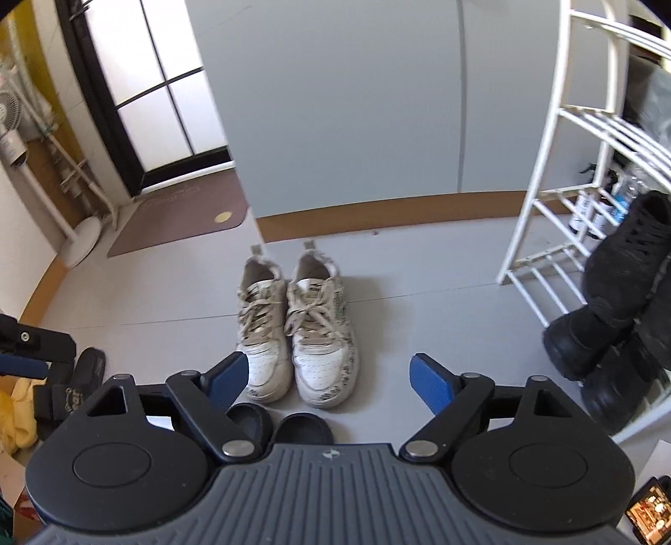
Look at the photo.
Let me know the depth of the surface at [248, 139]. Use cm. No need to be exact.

Around 58cm.

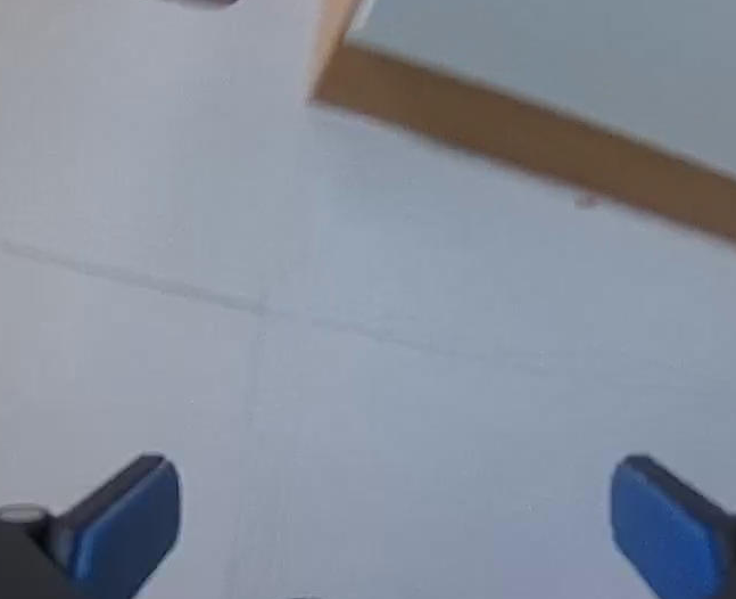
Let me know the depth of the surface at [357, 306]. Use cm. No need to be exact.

Around 64cm.

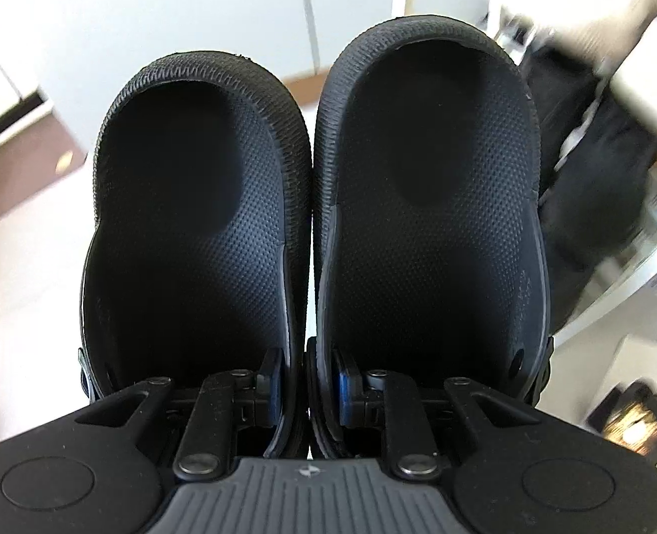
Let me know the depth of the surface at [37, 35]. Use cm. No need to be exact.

Around 37cm.

